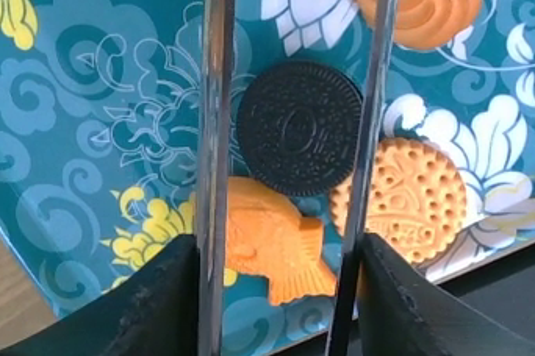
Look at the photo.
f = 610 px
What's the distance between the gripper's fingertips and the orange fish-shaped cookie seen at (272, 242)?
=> It's 3 inches.
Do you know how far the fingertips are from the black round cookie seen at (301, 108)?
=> It's 3 inches.
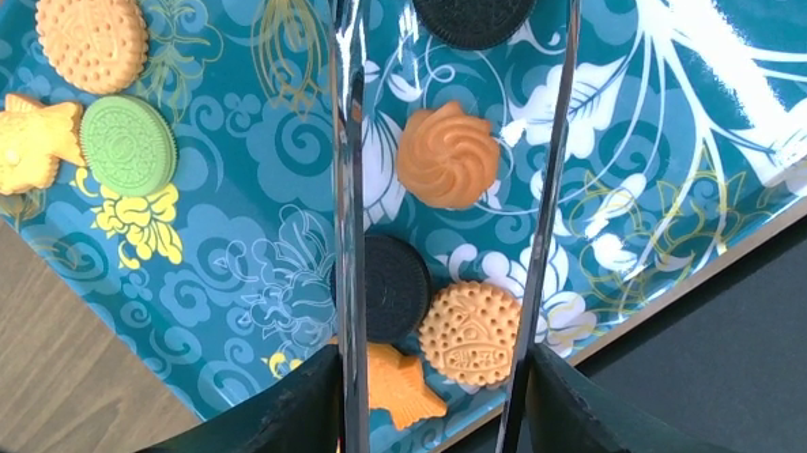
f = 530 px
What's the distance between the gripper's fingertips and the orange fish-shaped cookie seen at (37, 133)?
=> It's 9 inches.
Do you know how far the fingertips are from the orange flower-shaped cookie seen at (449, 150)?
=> It's 4 inches.
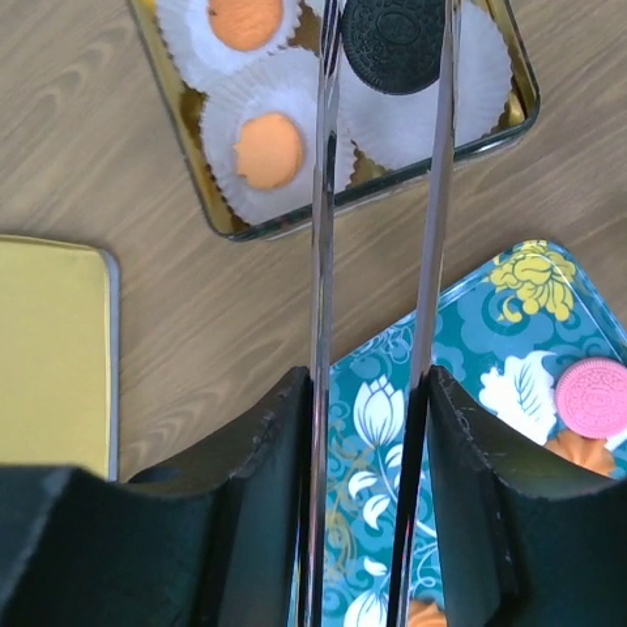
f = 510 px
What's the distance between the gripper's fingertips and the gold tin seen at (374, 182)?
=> It's 5 inches.
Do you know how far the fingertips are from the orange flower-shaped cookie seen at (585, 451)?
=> It's 7 inches.
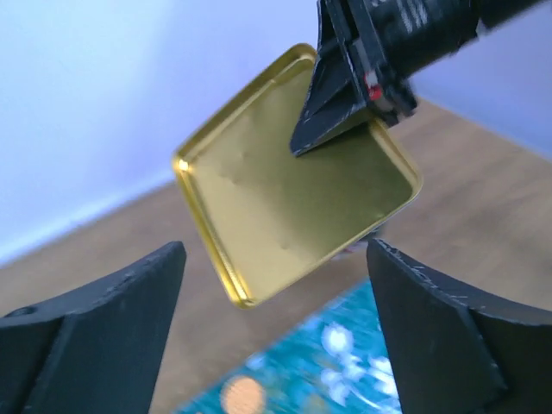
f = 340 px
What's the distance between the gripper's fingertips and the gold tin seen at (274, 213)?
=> It's 5 inches.
